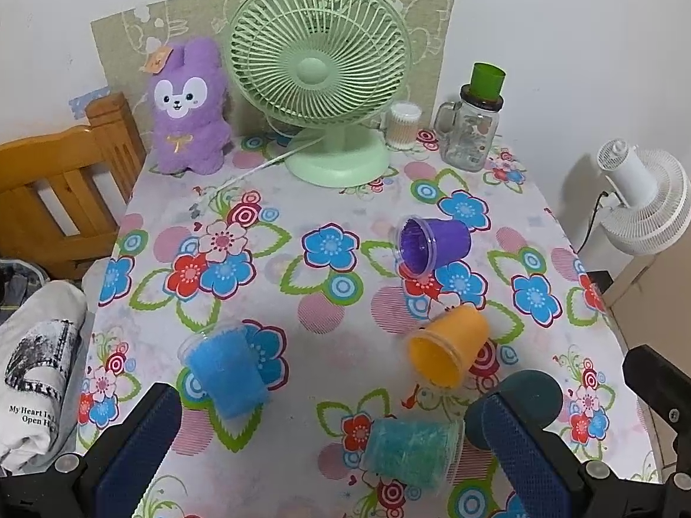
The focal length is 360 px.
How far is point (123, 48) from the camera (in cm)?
44.1
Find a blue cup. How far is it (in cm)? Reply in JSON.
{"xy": [226, 373], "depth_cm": 32.3}
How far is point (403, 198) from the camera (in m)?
0.537
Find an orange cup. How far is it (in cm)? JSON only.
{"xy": [447, 347], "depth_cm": 32.8}
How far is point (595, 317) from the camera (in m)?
0.420
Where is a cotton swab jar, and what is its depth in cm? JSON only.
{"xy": [403, 125], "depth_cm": 57.2}
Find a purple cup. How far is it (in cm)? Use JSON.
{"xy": [433, 243], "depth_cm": 39.9}
